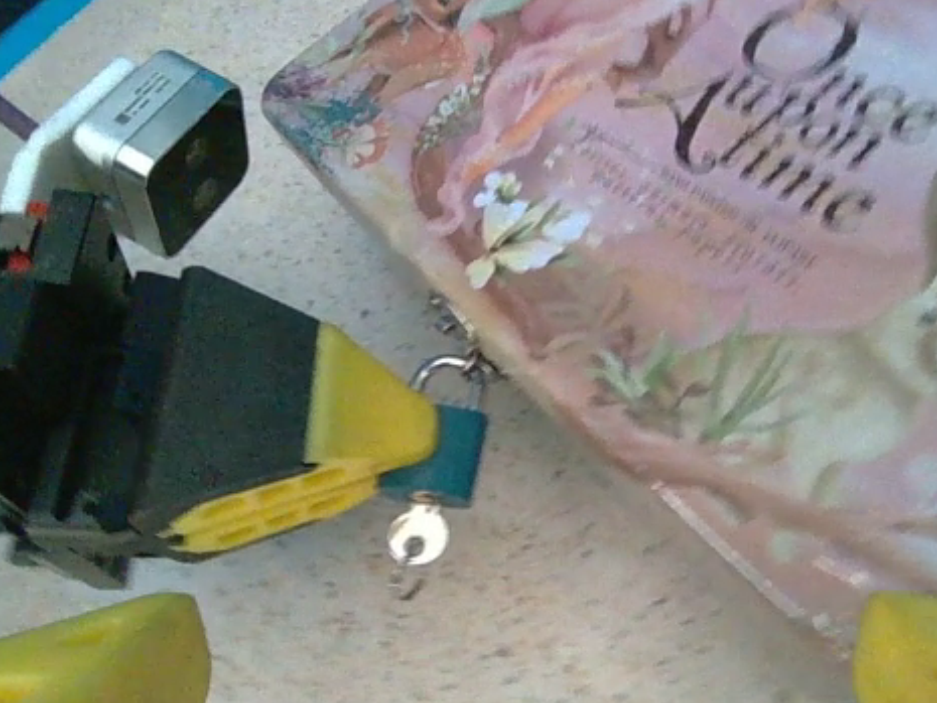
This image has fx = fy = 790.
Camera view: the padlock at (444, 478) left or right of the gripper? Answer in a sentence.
To line up with the padlock at (444, 478), the gripper must shift left.
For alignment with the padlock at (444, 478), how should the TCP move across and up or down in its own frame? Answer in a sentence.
Aligning the claw with the padlock at (444, 478) in the end effector's frame takes 20 mm left and 48 mm down.
